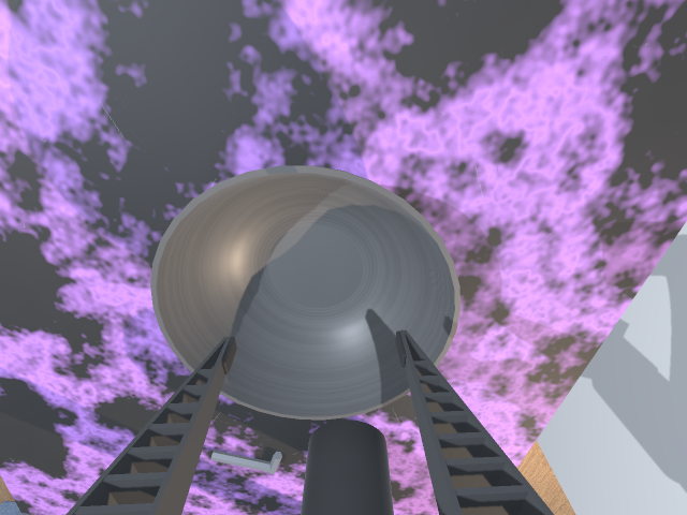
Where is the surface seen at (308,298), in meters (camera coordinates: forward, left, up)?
(0.247, 0.026, -0.031)

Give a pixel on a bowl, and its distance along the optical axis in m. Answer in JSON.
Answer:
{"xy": [305, 289], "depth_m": 0.243}

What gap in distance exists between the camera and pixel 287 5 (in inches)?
6.65

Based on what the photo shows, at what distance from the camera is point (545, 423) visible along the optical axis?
0.31 meters

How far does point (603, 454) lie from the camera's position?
1.616ft

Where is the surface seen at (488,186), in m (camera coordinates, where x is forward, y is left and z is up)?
(0.210, -0.094, 0.046)

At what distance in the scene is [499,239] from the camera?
227 millimetres

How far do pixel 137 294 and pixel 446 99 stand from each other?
0.845 feet

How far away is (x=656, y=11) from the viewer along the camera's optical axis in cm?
16.7

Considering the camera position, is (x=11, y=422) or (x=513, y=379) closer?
(x=513, y=379)

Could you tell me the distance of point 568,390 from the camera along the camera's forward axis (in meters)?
0.29

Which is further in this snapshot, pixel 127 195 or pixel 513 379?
pixel 513 379

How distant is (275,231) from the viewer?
22.1 cm

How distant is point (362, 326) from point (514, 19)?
8.12 inches

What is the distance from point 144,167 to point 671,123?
1.053 ft

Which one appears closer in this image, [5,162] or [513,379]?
[5,162]

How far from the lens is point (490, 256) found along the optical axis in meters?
0.23

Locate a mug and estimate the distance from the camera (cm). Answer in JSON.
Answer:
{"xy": [347, 471], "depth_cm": 27.3}

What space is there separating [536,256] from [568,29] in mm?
136

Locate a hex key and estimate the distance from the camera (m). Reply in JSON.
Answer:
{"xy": [248, 460], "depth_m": 0.341}
